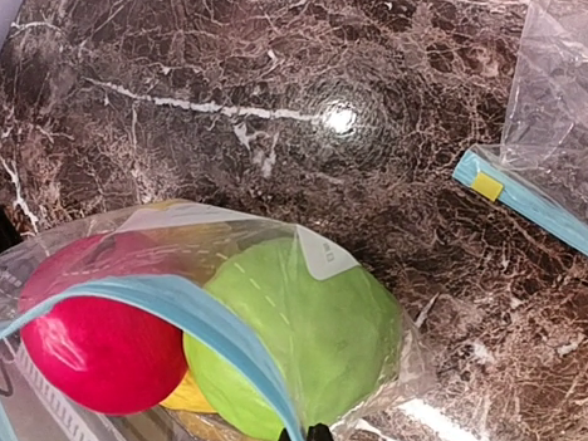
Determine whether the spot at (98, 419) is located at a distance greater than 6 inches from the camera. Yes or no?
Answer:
yes
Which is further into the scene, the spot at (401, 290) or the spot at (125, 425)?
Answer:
spot at (125, 425)
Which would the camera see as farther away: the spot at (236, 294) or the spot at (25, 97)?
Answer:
spot at (25, 97)
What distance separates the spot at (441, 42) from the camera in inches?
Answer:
8.5
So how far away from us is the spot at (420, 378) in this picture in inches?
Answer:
8.3
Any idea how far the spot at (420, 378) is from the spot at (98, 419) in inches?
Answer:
10.9
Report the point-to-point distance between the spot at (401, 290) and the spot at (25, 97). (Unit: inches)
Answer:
17.6
